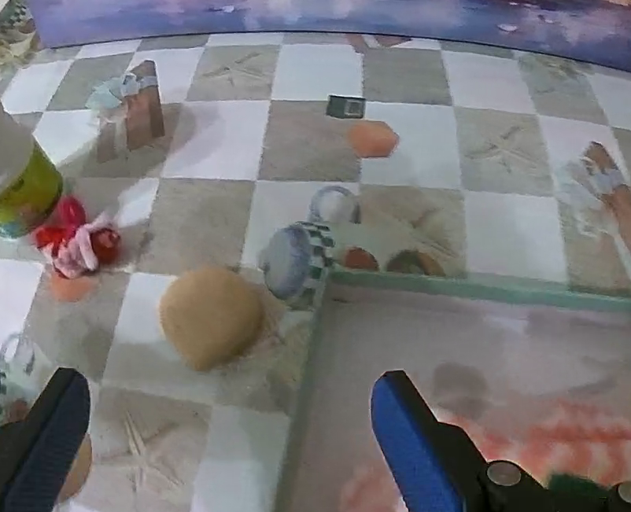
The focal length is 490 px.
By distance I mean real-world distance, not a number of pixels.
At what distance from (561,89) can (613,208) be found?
0.104 metres

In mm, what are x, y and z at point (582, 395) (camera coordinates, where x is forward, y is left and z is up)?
(212, -139, -70)

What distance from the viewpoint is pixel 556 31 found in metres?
0.317

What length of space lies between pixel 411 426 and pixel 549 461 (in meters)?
0.121

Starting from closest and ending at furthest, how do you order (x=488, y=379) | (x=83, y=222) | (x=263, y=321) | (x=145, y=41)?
(x=488, y=379), (x=263, y=321), (x=83, y=222), (x=145, y=41)

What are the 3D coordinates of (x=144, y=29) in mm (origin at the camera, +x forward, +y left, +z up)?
(354, 137, 191)

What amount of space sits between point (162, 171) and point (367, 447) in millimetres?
203

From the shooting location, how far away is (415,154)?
28.5cm

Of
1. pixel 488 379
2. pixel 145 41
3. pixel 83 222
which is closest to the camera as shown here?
pixel 488 379

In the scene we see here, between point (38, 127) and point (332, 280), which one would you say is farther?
point (38, 127)

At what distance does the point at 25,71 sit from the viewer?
356 millimetres

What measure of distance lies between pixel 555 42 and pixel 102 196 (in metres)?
0.358

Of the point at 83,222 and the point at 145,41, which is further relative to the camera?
the point at 145,41

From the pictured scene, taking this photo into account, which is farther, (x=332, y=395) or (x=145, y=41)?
(x=145, y=41)

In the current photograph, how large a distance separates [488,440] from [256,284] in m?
0.141

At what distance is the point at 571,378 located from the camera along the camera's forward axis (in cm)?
21.6

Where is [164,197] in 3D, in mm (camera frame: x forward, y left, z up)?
(281, 91, 36)

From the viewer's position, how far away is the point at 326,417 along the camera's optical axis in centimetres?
21.5

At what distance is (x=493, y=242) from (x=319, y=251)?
0.097 m

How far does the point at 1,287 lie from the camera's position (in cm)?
25.4

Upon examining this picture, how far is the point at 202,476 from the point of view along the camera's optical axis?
20.5cm

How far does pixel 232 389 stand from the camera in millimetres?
226

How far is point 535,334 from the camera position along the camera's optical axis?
0.747 ft
